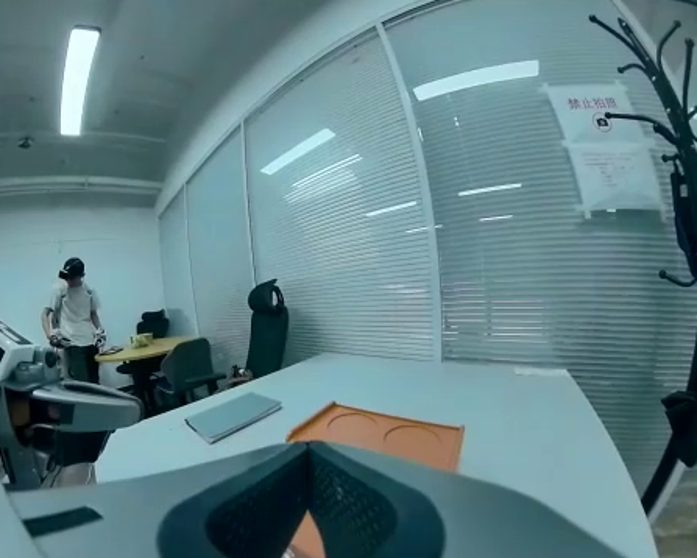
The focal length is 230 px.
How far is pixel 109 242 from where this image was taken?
2.212 m

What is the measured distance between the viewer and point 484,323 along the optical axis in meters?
0.808

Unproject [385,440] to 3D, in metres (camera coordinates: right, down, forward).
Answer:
(0.065, 0.239, 0.306)

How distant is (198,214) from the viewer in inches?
76.58

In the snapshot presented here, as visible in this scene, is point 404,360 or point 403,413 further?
point 404,360

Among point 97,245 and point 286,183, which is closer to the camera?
point 286,183

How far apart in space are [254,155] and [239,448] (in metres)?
1.698

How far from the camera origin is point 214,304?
181.1 cm

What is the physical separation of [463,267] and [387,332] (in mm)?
403

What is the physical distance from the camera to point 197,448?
0.343 metres

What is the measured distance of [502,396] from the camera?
0.533m

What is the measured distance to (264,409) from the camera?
0.511 meters

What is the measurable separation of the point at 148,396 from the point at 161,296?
1512 mm

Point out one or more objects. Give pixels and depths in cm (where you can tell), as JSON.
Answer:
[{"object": "box", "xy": [385, 434], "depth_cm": 32.2}, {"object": "person", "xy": [75, 304]}]

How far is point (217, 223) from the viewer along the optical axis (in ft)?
5.746

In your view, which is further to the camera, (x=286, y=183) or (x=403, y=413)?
(x=286, y=183)

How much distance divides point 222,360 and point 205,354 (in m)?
0.218

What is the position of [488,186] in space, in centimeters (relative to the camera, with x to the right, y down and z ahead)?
(50.4, -34.1, 80.4)
